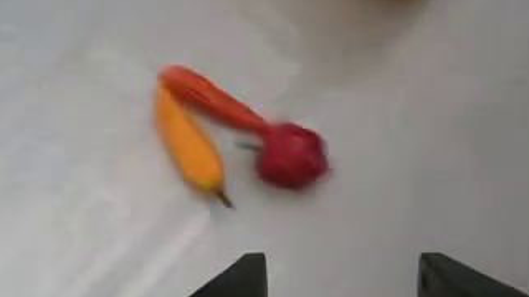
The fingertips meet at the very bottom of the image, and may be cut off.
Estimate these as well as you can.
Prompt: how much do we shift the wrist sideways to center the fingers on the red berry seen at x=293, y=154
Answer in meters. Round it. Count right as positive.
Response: -0.01

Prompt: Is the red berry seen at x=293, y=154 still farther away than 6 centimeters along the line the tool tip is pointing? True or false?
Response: true

